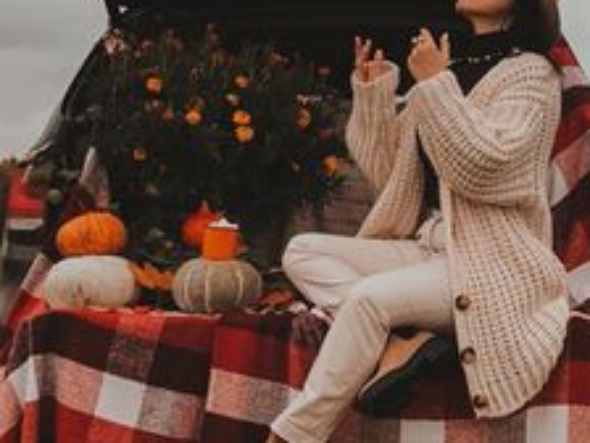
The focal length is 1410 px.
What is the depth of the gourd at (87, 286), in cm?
416.8
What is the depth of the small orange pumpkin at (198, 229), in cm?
487.1
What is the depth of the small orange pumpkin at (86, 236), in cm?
446.9
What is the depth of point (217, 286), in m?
4.199
